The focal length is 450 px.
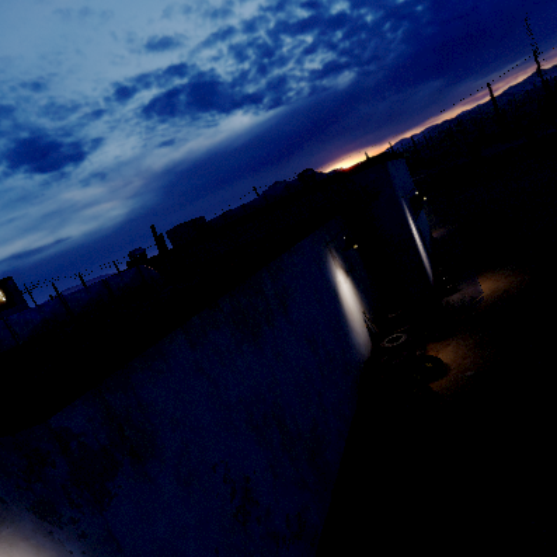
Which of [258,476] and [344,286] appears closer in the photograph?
[258,476]

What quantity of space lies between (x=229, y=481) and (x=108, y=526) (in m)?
1.42

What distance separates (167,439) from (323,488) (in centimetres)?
299

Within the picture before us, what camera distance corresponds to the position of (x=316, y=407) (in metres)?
6.60

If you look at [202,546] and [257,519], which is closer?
[202,546]

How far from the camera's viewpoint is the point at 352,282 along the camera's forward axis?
11255 millimetres

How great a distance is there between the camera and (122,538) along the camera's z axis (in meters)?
3.08

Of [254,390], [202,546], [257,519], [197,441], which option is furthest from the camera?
[254,390]

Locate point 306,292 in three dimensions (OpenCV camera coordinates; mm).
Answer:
(520, 289, 7992)

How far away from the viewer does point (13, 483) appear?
3182mm

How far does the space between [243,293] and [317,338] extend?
2.28 meters

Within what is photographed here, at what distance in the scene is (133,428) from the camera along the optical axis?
352cm

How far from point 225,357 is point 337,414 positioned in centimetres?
308

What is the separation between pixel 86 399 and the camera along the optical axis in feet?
10.7

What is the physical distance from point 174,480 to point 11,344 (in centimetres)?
387

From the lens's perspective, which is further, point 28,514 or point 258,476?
point 258,476

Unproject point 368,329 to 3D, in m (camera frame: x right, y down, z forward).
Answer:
(2.22, 1.28, 10.77)

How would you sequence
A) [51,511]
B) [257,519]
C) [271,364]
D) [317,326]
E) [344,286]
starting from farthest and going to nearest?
[344,286] > [317,326] > [271,364] > [257,519] > [51,511]

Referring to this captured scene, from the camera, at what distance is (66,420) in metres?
3.07

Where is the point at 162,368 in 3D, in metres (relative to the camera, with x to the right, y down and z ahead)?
(-1.01, 0.81, 4.04)

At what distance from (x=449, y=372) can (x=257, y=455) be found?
619 cm

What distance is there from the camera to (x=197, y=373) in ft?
14.6

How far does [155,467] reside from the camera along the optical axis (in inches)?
140
